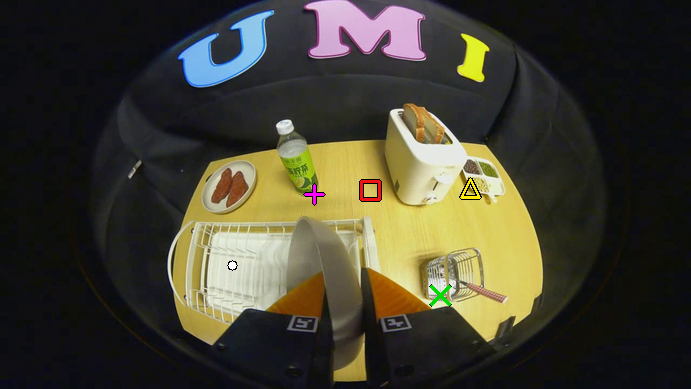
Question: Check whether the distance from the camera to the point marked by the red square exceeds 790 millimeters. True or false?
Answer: False

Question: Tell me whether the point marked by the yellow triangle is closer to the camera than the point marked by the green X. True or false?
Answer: False

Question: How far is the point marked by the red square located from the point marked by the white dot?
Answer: Approx. 388 millimeters

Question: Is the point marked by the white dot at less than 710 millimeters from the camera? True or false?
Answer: True

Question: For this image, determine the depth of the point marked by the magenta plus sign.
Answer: Approx. 431 millimeters

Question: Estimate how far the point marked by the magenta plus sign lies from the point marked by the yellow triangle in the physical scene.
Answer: Approx. 432 millimeters

